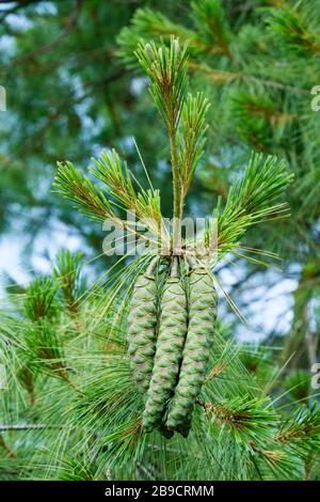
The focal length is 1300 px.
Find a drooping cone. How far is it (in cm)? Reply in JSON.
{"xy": [166, 351], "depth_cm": 139.8}
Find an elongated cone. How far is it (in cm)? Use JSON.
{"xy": [193, 349], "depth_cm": 140.1}
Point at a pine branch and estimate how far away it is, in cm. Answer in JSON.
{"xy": [191, 138], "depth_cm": 145.2}
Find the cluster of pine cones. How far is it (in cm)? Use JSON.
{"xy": [171, 343], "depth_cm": 140.3}
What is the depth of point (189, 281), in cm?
145.6
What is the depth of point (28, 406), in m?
1.858
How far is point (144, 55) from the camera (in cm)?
142.5
